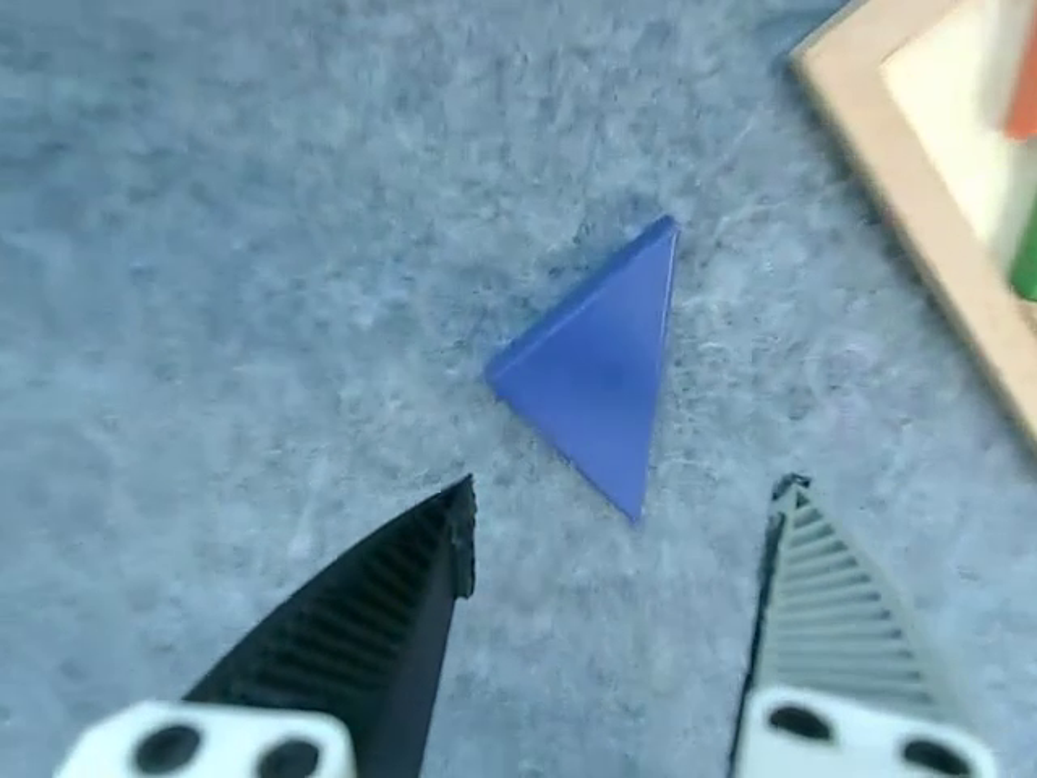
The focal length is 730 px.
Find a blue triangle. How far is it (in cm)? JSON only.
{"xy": [580, 373], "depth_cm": 14.4}
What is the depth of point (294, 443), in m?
0.160
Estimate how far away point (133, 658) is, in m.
0.185
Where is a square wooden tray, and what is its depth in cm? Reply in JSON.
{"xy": [909, 76], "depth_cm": 12.9}
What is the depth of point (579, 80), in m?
0.130
